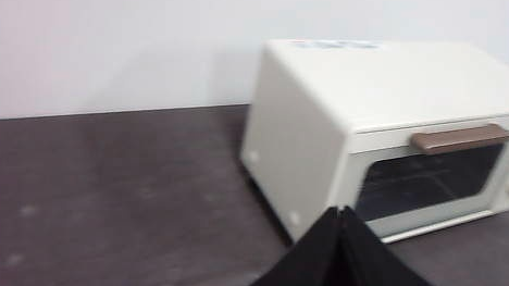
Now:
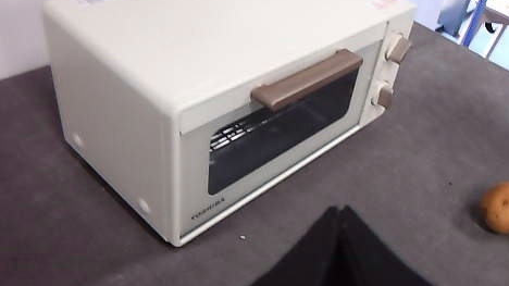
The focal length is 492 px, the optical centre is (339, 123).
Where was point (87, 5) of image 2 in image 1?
[295, 50]
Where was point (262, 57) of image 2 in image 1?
[424, 111]
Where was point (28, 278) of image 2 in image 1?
[188, 255]
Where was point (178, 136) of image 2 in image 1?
[346, 154]
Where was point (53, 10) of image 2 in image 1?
[273, 47]
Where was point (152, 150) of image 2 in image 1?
[319, 165]
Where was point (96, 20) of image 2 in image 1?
[300, 60]
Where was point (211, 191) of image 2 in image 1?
hidden
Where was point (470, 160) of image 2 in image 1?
out of view
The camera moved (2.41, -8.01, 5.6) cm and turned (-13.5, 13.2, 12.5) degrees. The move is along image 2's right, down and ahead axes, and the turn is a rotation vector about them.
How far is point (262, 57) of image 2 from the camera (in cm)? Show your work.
Same point in image 1: (424, 111)
Lens distortion: small
Without the rotation = (424, 111) rotated by (13.5, -13.2, -12.5) degrees = (293, -13)
Disparity in y = -13 - 57 = -70 px
Pixels from centre = -13 - 123 = -136 px
Depth = (focal length · move down - pixels from centre · move ahead) / disparity = (492 · (-8.01) - (-136) · 5.6) / (-70) = (-3940.92 - (-761.6)) / (-70) = -3179.32 / (-70) = 45.4 cm
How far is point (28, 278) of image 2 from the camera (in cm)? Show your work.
Same point in image 1: (188, 255)
Lens distortion: small
Without the rotation = (188, 255) rotated by (13.5, -13.2, -12.5) degrees = (85, 187)
Disparity in y = 187 - 278 = -91 px
Pixels from centre = 187 - 123 = 64 px
Depth = (focal length · move down - pixels from centre · move ahead) / disparity = (492 · (-8.01) - 64 · 5.6) / (-91) = (-3940.92 - 358.4) / (-91) = -4299.32 / (-91) = 47.2 cm
